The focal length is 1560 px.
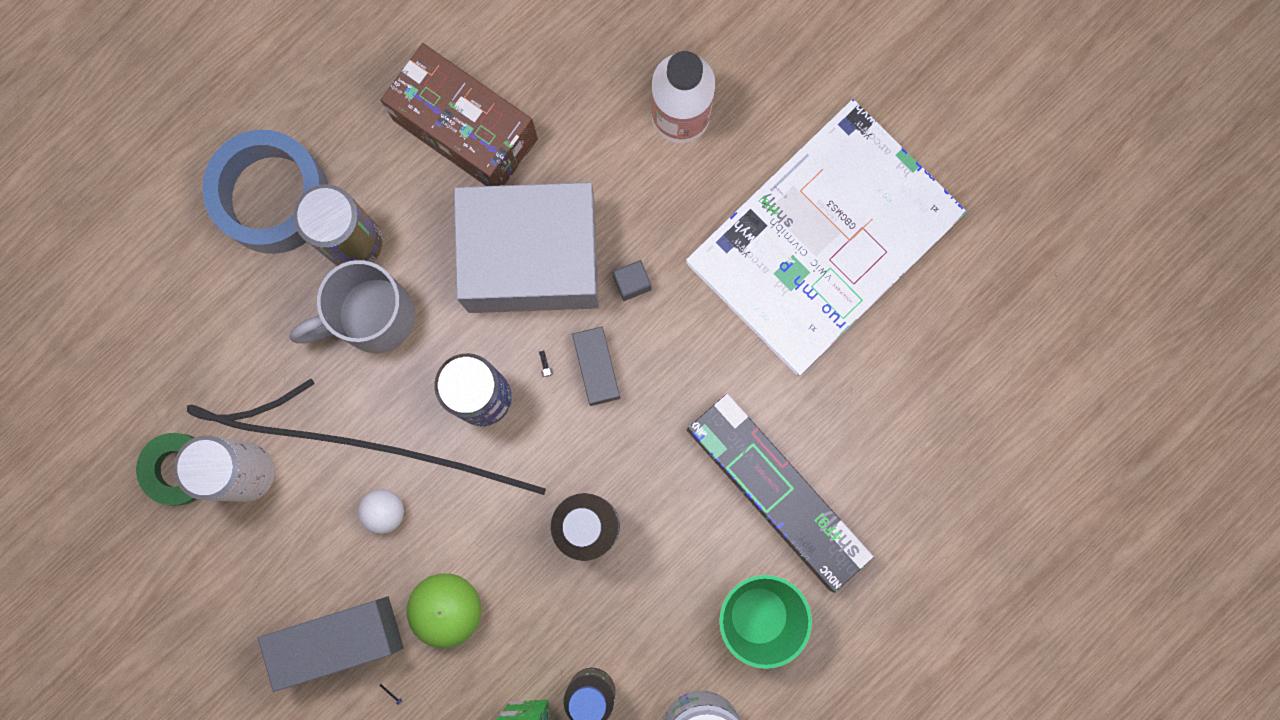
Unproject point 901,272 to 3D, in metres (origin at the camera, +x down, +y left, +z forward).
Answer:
(-0.079, -0.235, 1.402)

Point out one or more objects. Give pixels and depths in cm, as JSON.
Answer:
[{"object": "mug", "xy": [360, 309], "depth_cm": 141.3}]

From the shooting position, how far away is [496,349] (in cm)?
141.3

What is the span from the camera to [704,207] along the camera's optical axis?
1426 mm

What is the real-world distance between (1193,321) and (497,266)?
63.1 centimetres

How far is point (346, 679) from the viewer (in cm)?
138.4

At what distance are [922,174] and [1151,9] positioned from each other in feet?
0.888

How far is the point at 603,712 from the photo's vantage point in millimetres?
1272

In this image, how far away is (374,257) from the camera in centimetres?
140.6

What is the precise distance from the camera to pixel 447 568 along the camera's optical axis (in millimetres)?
1393

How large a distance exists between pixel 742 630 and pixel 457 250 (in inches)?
16.47

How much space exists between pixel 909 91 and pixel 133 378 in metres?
0.755

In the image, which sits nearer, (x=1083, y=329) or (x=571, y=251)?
(x=571, y=251)

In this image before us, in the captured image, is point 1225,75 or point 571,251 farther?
point 1225,75

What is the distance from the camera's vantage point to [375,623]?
1.318m

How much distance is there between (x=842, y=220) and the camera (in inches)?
55.37

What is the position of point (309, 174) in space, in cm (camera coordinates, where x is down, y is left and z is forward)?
(-16.4, 29.3, 138.1)
